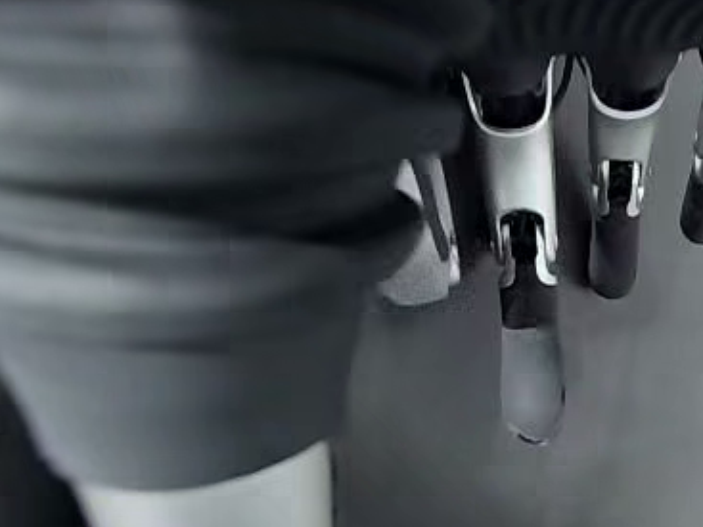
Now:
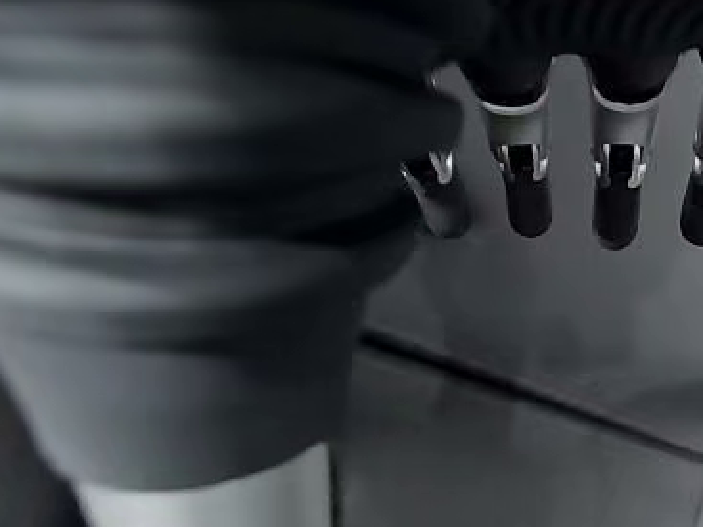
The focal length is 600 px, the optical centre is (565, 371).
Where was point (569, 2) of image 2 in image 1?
on the gripper
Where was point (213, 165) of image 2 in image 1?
on the gripper
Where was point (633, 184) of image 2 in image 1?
on the gripper
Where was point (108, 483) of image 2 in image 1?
on the gripper
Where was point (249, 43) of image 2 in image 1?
on the gripper
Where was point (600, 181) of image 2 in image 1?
on the gripper
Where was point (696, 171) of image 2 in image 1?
on the gripper
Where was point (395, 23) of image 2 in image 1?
on the gripper
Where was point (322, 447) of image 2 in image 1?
on the gripper
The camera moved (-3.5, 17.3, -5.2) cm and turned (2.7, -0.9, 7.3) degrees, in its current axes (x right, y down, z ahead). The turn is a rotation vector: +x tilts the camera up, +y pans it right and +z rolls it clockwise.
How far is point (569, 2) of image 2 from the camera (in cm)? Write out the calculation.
In image 1: it moves with the camera, so can't triangulate
Depth by eye ~ 7.3 cm
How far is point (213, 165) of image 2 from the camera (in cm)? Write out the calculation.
In image 1: it moves with the camera, so can't triangulate
Depth by eye ~ 5.2 cm
